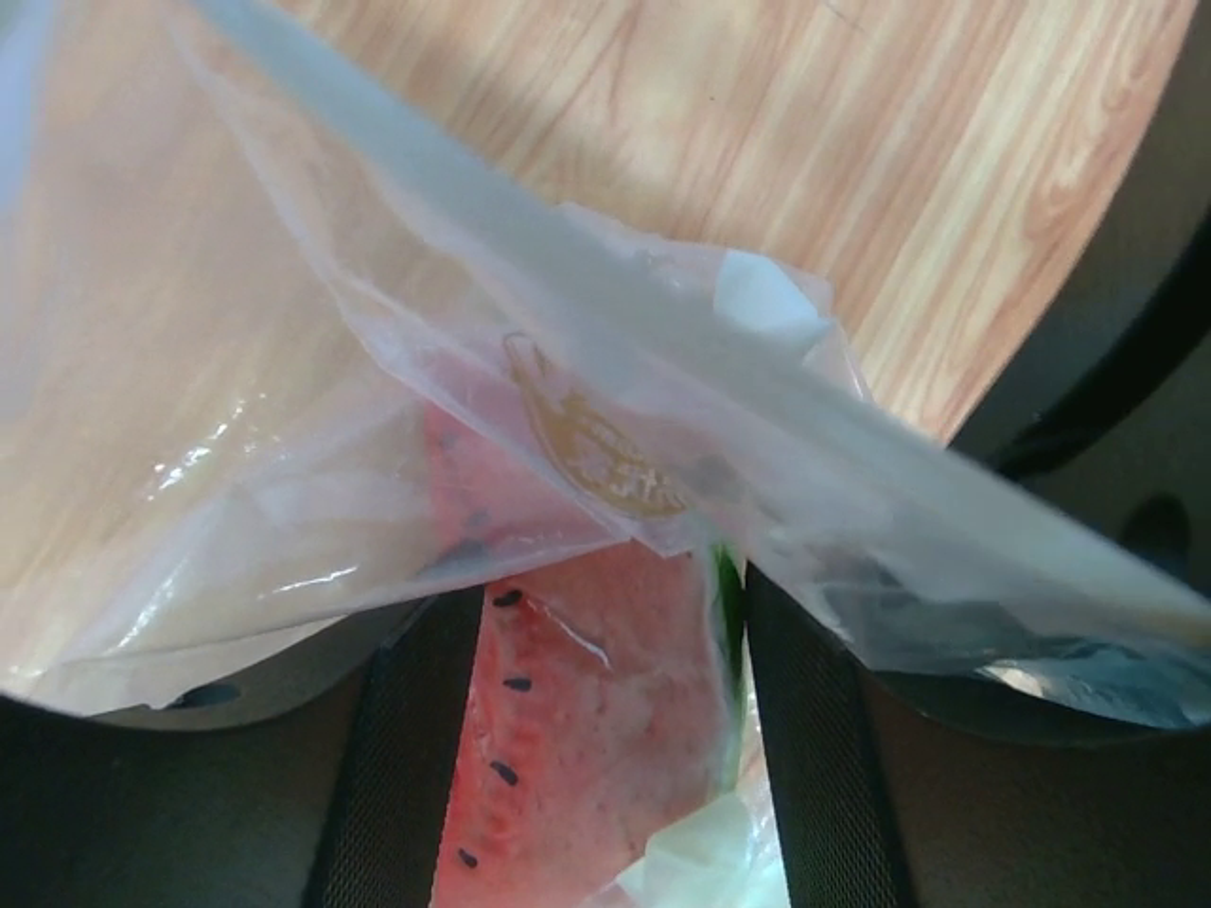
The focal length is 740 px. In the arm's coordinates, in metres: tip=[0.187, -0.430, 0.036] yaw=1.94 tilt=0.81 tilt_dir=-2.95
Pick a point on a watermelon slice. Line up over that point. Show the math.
Watermelon slice: pixel (598, 727)
Spot straight below the gripper: (612, 561)
Gap right in the image ≈ -0.004 m
Gap up in the image ≈ -0.032 m
Image right, in the arm's axes = (cos(yaw), sin(yaw)) = (cos(1.94), sin(1.94)) = (-0.361, 0.933)
Image up, in the arm's axes = (-sin(yaw), cos(yaw)) = (-0.933, -0.361)
Move = gap right * image right + gap up * image up = -0.004 * (-0.361, 0.933) + (-0.032) * (-0.933, -0.361) = (0.031, 0.008) m
Target = tip + move = (0.187, -0.430) + (0.031, 0.008) = (0.218, -0.422) m
Distance to move = sqrt(0.031^2 + 0.008^2) = 0.032 m
Lined up before moving (within 0.02 m)? 0.032 >= 0.02, so no
